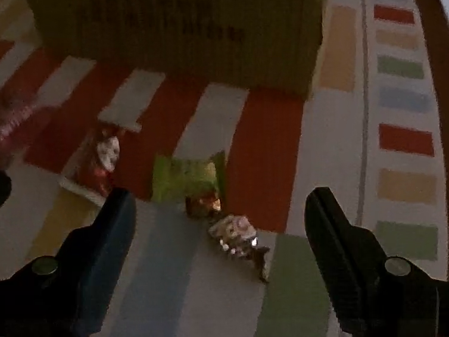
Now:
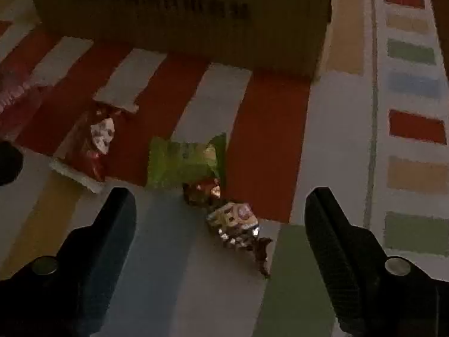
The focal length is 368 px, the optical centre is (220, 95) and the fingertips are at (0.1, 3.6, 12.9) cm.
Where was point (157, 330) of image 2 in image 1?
[163, 334]
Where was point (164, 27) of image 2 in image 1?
[164, 49]
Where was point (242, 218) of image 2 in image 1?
[241, 229]
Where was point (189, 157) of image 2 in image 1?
[191, 174]
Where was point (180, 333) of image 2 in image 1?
out of view
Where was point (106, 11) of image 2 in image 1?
[108, 33]
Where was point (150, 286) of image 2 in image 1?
[157, 294]
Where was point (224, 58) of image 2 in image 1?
[222, 78]
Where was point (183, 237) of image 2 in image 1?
[186, 247]
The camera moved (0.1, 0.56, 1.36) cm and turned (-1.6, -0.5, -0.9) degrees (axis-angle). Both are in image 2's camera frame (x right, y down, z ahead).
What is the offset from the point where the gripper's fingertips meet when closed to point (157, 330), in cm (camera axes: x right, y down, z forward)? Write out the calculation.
Same point in image 1: (163, 334)
Lens distortion: too large to triangulate
Depth ~ 14.8 cm
Right of the camera ~ -3.0 cm
Down from the camera ~ 11.2 cm
Offset = (right, down, depth) - fingertips = (-3.0, 11.2, 14.8) - (0.1, 3.6, 12.9) = (-3.1, 7.6, 1.9) cm
Would the fingertips close on that exact spot? no
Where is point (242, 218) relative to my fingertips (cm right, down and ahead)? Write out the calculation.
Same point in image 1: (241, 229)
Lens distortion: small
With the camera's turn undone = (241, 229) rotated by (1.6, 0.5, 0.9) degrees = (242, 218)
Disparity in x = 242 - 242 = 0 px, too small to triangulate
Depth ~ 16.8 cm
Right of the camera ~ 1.0 cm
Down from the camera ~ 5.8 cm
Offset = (right, down, depth) - fingertips = (1.0, 5.8, 16.8) - (0.1, 3.6, 12.9) = (0.9, 2.2, 3.9) cm
Would the fingertips close on that exact spot? no
